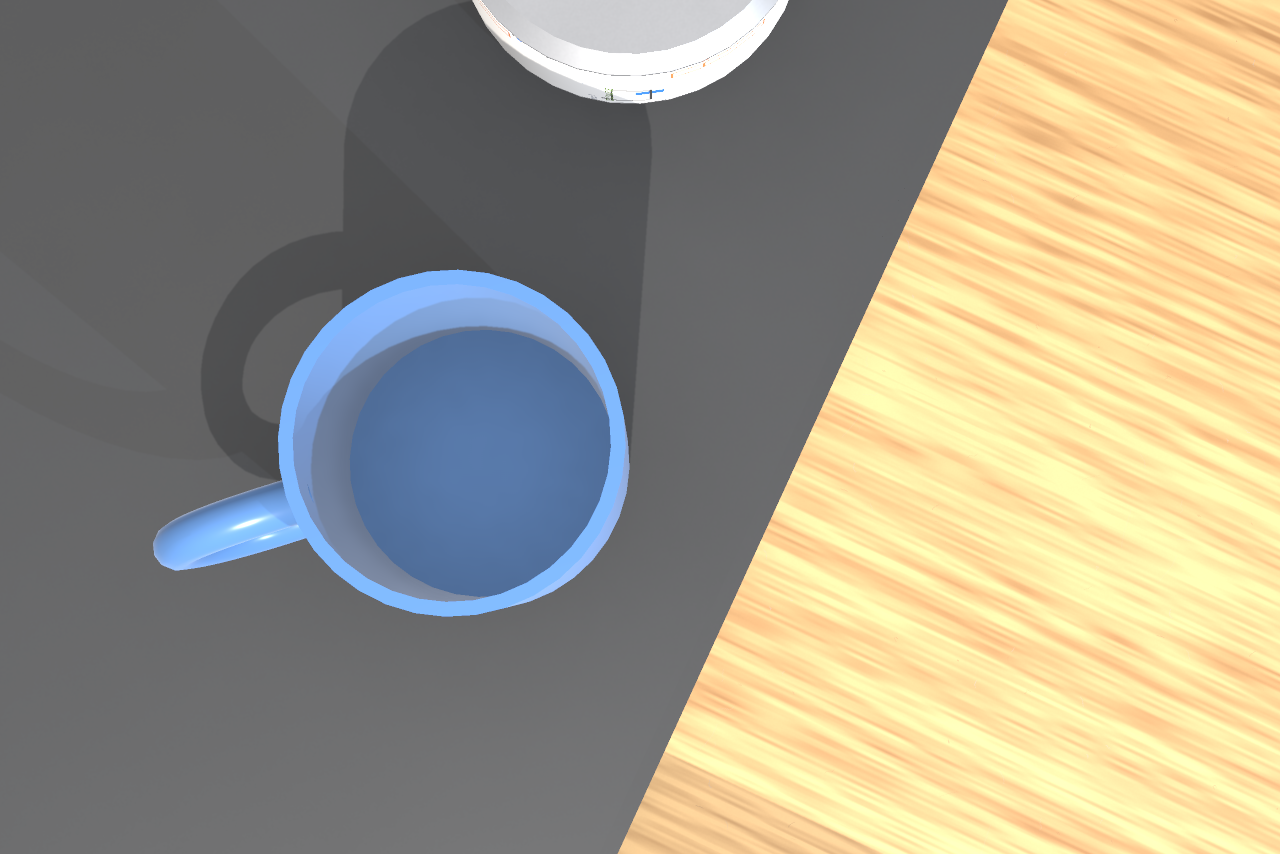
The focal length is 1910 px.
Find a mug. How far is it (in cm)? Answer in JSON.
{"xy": [436, 451], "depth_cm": 46.4}
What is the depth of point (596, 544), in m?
0.42
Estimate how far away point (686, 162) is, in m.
0.47
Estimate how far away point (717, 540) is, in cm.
46.6
